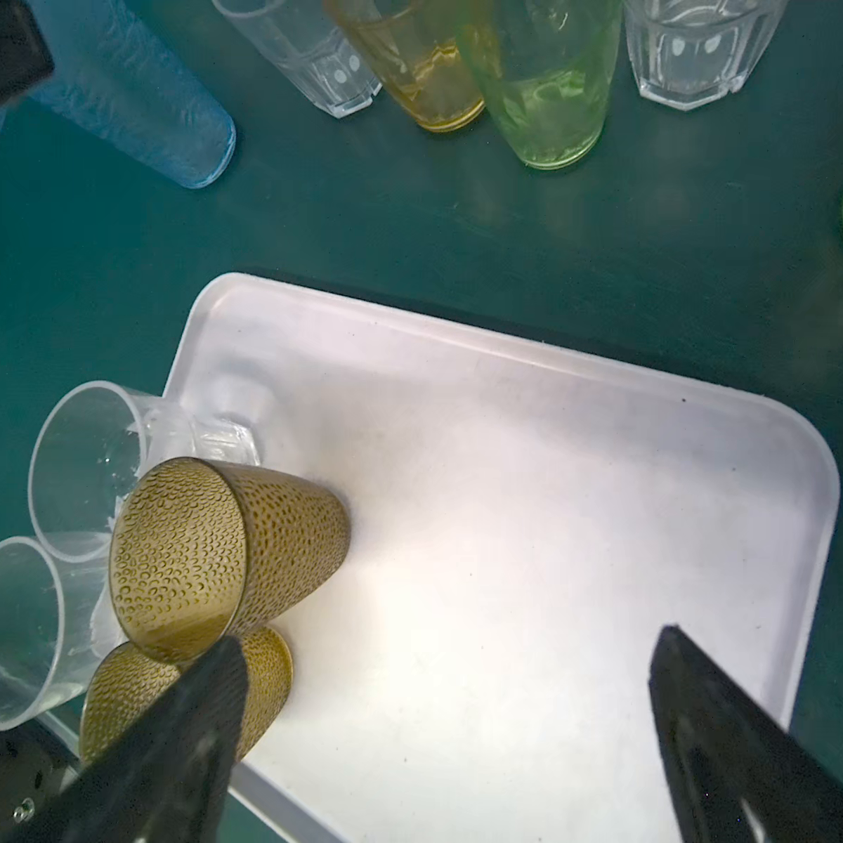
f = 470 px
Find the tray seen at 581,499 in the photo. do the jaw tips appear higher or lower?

lower

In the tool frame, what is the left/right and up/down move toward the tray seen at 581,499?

right: 75mm / down: 65mm

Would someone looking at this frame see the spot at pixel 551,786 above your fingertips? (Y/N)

N

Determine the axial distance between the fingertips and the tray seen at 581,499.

roughly 124mm

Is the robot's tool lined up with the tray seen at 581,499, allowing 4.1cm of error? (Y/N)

N

